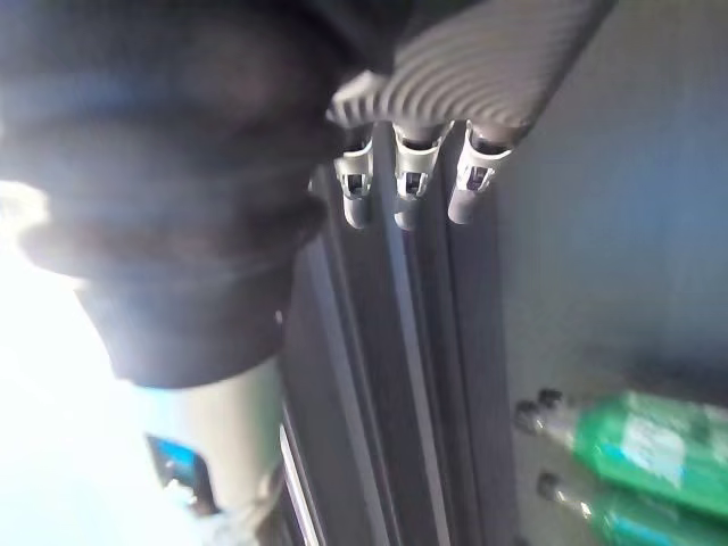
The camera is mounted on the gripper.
I'm trying to figure out if the surface at 360,195 or the surface at 187,402 is closer to the camera. Which?
[A] the surface at 360,195
[B] the surface at 187,402
=> B
If I'm looking through this camera, how far away is the surface at 242,386?
[A] 13cm
[B] 50cm
[C] 7cm
[D] 26cm
=> C
How much is the distance from the surface at 187,402 to the surface at 570,75?
[A] 12cm
[B] 31cm
[C] 19cm
[D] 49cm
=> B
